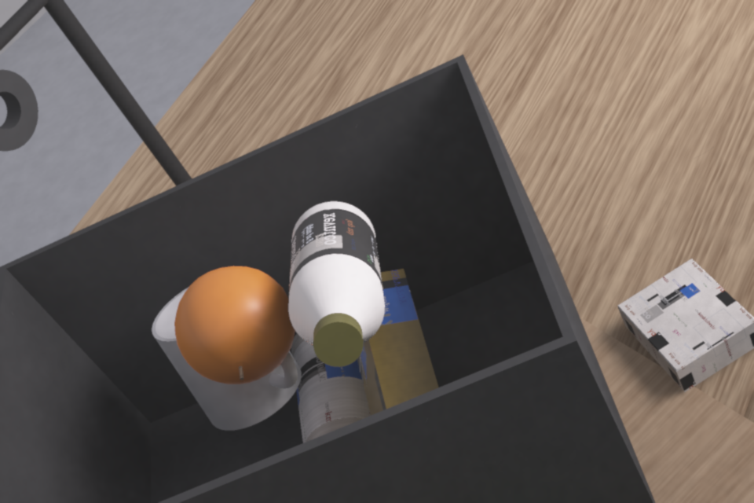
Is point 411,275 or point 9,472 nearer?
point 9,472

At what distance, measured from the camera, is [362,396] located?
88.7 cm

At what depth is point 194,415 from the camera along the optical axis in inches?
40.29

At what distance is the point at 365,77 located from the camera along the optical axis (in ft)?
4.221

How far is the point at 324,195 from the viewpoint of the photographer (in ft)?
2.955

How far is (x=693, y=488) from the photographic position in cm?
77.8

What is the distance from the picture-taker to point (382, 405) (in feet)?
2.601

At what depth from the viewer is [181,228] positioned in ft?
2.956

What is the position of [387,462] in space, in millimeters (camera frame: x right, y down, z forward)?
(6, 122, 661)

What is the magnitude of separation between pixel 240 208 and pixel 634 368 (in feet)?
1.073

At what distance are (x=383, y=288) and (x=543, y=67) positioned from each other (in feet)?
1.387

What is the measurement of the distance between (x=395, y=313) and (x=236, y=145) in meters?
0.533

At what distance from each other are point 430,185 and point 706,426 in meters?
0.279

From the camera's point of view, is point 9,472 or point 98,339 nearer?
point 9,472

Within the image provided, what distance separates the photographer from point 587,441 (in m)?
0.676

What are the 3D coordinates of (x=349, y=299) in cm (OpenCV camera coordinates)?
(-1.7, 3.0, 70.4)

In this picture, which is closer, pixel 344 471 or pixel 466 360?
pixel 344 471
